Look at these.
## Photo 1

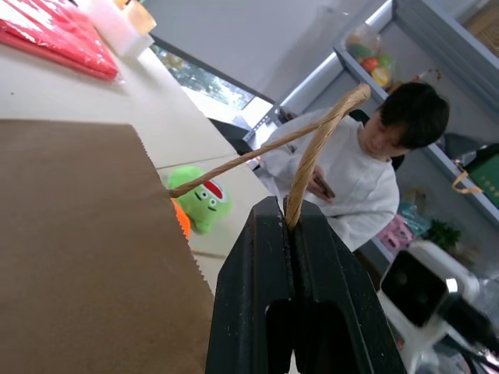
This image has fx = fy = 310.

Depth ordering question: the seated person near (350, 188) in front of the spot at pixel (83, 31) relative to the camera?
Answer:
no
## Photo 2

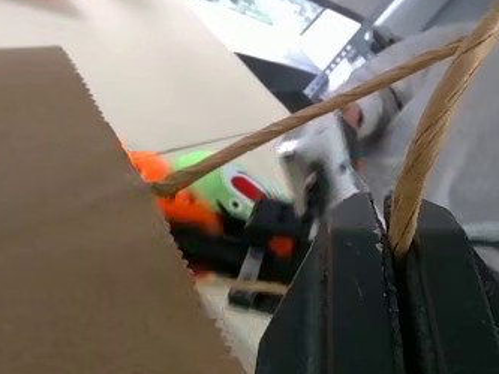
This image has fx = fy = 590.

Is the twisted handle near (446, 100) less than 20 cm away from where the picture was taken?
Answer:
yes
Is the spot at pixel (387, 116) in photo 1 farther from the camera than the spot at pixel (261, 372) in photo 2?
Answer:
yes
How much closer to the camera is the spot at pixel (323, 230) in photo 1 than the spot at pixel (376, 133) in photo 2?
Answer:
86.9 cm
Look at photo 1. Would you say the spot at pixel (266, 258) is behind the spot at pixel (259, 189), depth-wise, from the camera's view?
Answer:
no
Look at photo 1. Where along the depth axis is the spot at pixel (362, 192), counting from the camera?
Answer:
95.3 cm
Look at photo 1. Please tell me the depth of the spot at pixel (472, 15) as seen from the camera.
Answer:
126.7 cm
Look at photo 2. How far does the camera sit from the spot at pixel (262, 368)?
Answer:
6.3 cm
